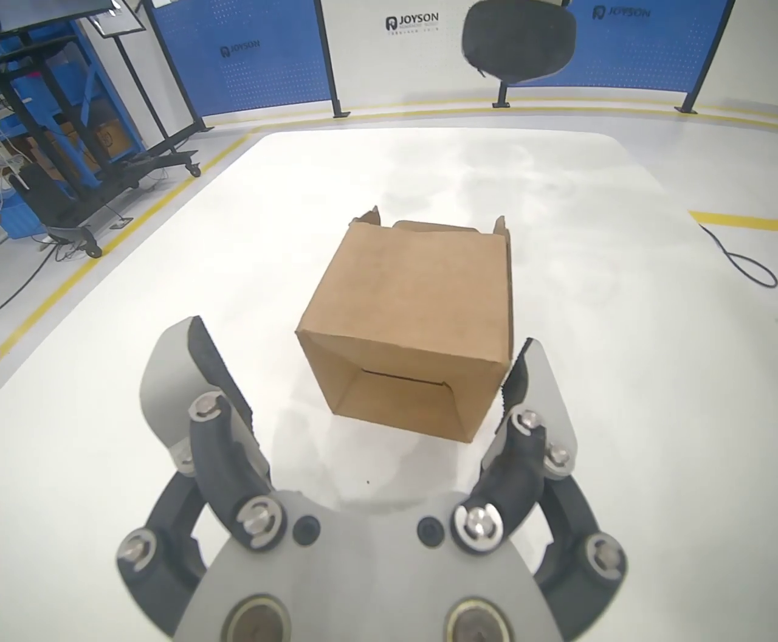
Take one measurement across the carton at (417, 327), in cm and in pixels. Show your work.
Real size ≈ 8.1 cm
Opposite edges: (299, 323), (512, 331)
Size in the image = √((512 - 299)² + (331 - 323)²) = 213 px
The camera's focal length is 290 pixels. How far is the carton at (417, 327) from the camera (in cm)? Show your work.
Depth = focal length × real size / size in the image = 290 × 8.1 / 213 = 11.0 cm
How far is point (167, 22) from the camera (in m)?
2.250
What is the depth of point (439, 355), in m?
0.102
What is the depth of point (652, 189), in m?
0.321
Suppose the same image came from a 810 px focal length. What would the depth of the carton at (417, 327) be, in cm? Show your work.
Depth = focal length × real size / size in the image = 810 × 8.1 / 213 = 30.8 cm
